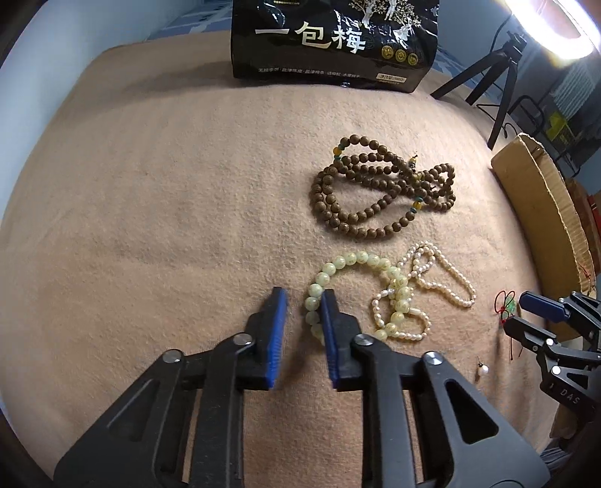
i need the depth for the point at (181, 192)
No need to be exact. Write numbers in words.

one hundred thirty-three millimetres

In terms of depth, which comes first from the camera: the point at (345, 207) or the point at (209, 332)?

the point at (209, 332)

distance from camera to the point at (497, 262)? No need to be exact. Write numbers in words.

one hundred fifty-five millimetres

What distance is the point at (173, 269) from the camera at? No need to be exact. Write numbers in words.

one hundred fourteen millimetres

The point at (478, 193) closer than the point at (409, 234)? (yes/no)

no

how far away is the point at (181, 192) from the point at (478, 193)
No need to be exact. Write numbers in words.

two hundred sixty-seven millimetres

